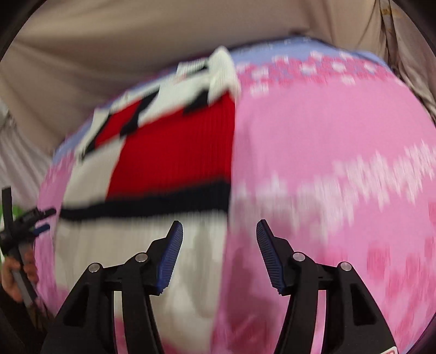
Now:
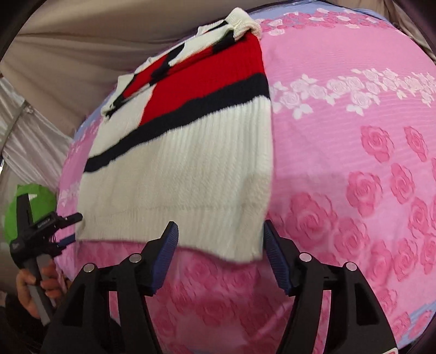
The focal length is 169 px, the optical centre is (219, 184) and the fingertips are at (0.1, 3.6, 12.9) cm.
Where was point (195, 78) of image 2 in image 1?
[161, 151]
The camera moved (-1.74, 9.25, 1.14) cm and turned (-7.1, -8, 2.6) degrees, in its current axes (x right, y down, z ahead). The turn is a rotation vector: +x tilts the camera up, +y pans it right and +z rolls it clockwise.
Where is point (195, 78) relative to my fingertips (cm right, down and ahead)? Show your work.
Match in image 1: (161, 151)
Lens distortion: too large to triangulate
Depth: about 22.8 cm
Right of the camera: about -3.8 cm
Down from the camera: about -16.8 cm
Offset = (right, down, depth) - fingertips = (-3.8, -16.8, 22.8) - (0.1, 3.6, 12.9) = (-3.9, -20.4, 9.9) cm
Would the fingertips close on that exact spot? no
